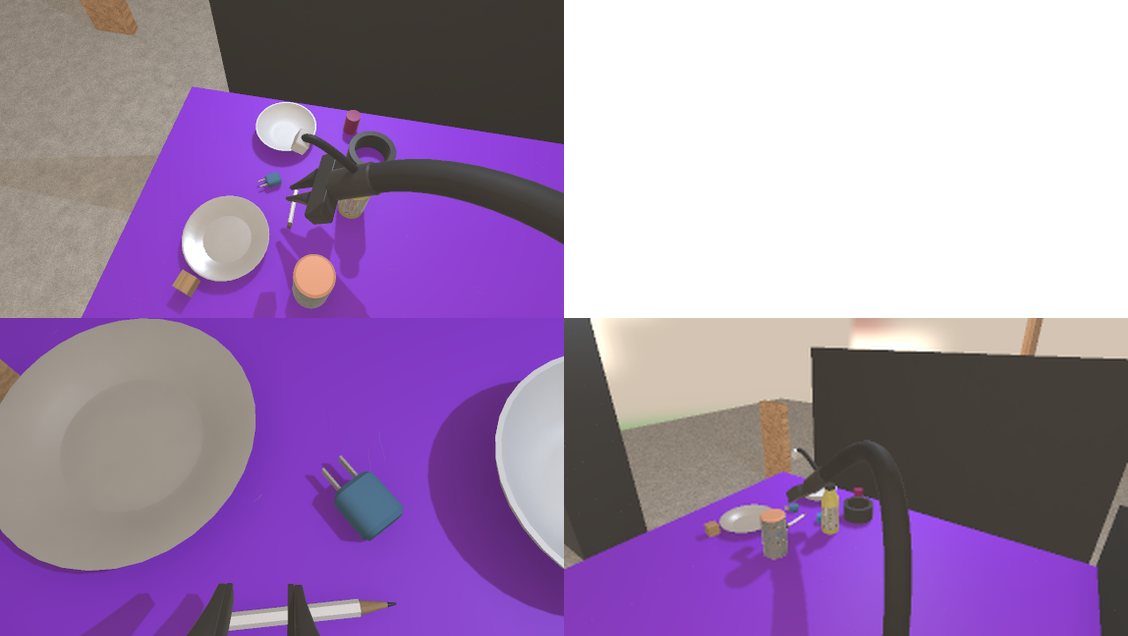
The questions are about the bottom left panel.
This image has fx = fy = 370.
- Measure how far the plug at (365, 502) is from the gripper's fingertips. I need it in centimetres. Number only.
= 8.6
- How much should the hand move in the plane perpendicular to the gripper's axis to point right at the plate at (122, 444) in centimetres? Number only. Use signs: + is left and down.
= (+10.0, -0.8)
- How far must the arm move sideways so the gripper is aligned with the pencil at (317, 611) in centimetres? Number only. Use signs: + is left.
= -2.5
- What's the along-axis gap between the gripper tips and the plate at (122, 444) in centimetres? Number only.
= 12.4
